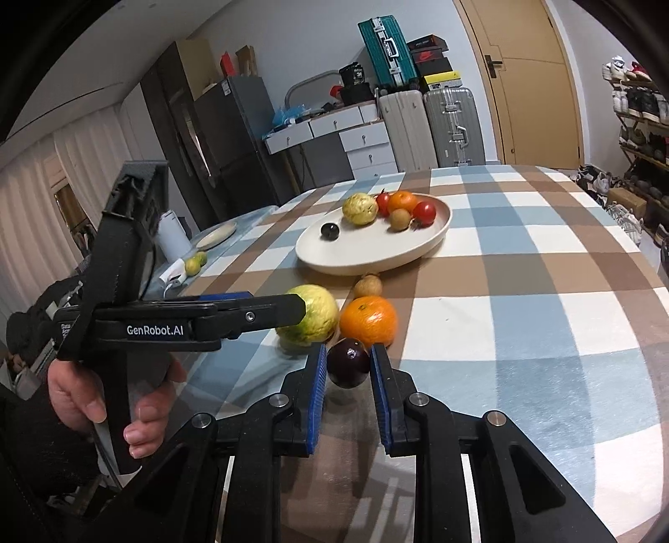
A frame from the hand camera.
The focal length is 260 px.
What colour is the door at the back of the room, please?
The door is a light tan, wood-like colour.
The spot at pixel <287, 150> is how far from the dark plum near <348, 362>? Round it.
108 inches
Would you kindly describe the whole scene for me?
A gripper is working at a table in a room, with various fruits on a plate and on the checked tablecloth. A hand holds another gripper-like device on the left. Suitcases, a desk, a door and a shoe rack can be seen in the background.
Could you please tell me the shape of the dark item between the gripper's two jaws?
Round, like a ball
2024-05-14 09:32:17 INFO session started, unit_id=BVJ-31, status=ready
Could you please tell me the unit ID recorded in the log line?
The unit ID in the log line is BVJ-31.
